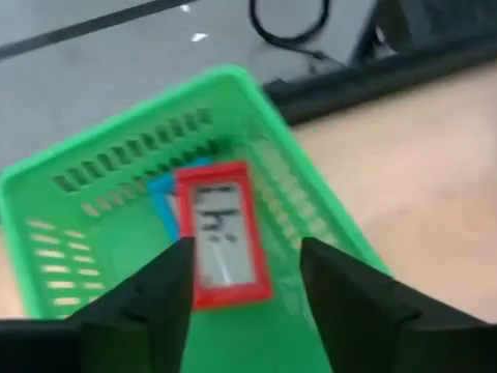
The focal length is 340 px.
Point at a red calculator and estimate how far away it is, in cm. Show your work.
Pixel: (224, 232)
Edge pixels: (208, 165), (234, 306)
Size in the image = sqrt((234 - 208)^2 + (306 - 165)^2) = 143 px
Physical size: about 6.2 cm
Distance from the camera = focal length * physical size / size in the image = 340 * 6.2 / 143 = 14.7 cm
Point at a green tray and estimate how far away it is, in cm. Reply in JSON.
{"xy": [48, 187], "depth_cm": 14.6}
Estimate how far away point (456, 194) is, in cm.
17.3
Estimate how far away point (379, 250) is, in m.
0.165
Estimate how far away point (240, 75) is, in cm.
14.0
